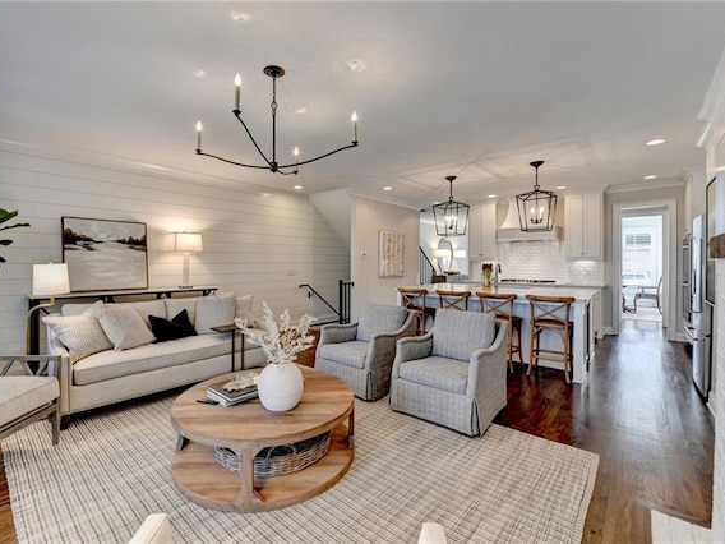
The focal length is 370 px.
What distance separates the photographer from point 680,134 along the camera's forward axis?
376 centimetres

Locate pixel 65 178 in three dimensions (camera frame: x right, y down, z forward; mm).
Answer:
(-3462, -1092, 4242)

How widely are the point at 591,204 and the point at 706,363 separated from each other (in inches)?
145

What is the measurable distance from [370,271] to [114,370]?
4.44m

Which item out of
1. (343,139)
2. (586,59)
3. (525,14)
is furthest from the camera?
(343,139)

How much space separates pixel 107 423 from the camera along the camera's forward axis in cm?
299

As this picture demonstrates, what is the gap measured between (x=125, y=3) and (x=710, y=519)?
3.97 meters

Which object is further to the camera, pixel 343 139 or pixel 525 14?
pixel 343 139

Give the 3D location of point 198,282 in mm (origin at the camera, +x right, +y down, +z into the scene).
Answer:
(-2484, 165, 5537)

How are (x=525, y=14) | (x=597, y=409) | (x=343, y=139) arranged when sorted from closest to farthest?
(x=525, y=14) < (x=597, y=409) < (x=343, y=139)

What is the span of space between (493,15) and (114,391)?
3.86m

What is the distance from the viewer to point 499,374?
313 centimetres

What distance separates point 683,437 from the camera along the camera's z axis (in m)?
2.76

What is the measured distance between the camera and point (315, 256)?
291 inches

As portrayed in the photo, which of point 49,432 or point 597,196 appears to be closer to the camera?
point 49,432

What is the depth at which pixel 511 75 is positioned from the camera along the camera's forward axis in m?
2.61

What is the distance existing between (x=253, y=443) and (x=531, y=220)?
4.67 metres

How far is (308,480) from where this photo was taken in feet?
6.95

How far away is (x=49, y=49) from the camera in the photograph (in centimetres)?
225

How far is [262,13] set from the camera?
76.9 inches

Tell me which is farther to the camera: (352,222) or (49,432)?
(352,222)

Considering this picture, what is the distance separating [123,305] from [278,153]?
2.34 m

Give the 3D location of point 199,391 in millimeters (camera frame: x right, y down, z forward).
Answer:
(-1127, 825, 2532)
